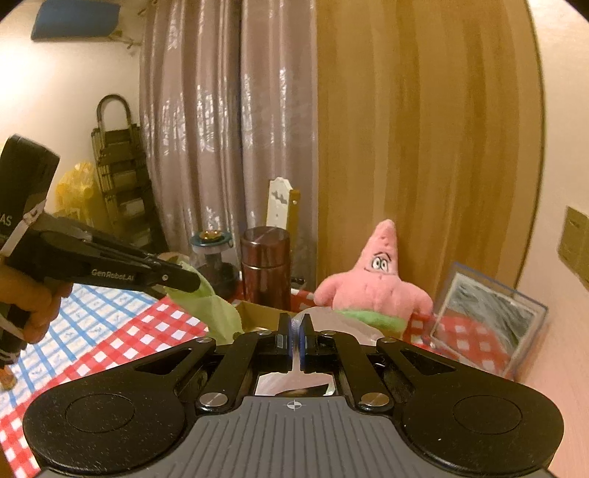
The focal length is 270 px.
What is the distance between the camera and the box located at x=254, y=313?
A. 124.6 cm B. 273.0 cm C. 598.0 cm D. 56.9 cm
D

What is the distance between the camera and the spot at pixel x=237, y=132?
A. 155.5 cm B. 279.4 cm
A

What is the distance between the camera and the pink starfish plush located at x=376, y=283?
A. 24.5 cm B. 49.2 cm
B

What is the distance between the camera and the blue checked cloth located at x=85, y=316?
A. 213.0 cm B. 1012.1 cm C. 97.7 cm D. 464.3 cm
C

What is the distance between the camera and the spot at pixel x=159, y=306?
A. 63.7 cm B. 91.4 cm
A

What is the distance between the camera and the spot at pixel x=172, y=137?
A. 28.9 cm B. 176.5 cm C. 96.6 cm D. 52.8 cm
B

